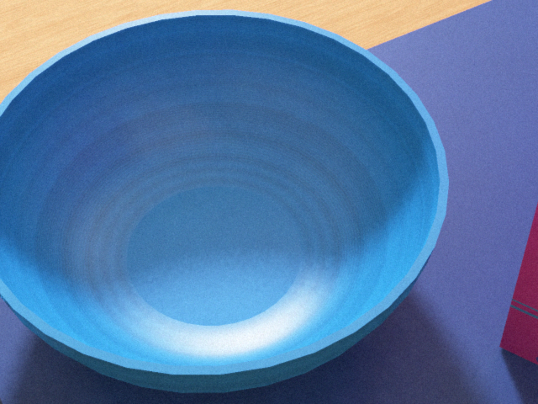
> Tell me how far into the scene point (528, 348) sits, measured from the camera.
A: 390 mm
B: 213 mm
A
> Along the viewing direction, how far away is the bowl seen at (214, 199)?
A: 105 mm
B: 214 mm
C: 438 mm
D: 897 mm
C
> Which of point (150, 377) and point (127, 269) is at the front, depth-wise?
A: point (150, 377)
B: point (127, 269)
A
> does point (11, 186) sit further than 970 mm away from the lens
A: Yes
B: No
B
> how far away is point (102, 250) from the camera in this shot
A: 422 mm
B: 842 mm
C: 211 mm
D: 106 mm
A
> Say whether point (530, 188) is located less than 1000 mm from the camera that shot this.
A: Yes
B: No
A
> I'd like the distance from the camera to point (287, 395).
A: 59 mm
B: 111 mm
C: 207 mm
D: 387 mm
D
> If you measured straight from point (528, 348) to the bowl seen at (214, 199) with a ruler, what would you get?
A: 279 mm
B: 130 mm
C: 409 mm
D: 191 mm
B
